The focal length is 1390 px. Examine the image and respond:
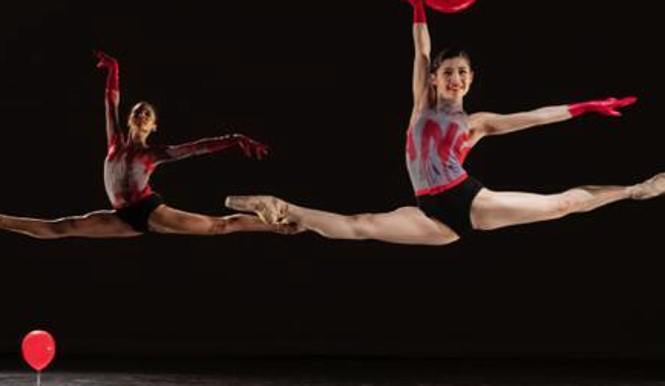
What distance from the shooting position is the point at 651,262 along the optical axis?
8725 millimetres

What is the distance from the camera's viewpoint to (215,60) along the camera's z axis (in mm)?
9087

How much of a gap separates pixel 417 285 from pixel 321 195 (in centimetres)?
85

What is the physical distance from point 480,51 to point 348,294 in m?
1.78

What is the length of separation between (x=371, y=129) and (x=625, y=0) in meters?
1.82

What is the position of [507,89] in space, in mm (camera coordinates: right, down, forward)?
(1116, -658, 8791)

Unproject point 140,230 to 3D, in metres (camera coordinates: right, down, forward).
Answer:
(-1.25, 0.24, 9.02)

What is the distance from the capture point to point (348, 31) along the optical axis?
8.97 meters

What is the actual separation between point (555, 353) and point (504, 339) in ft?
1.08

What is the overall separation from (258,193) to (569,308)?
83.7 inches

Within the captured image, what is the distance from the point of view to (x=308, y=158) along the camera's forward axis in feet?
29.4

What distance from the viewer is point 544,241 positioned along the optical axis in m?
8.75

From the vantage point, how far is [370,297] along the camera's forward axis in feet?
29.2

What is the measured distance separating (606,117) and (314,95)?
1.87m

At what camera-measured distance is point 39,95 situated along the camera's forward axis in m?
9.18

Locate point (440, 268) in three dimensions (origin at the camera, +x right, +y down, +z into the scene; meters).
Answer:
(0.69, 0.48, 8.79)

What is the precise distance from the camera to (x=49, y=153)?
9156mm

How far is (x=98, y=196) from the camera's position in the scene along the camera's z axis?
355 inches
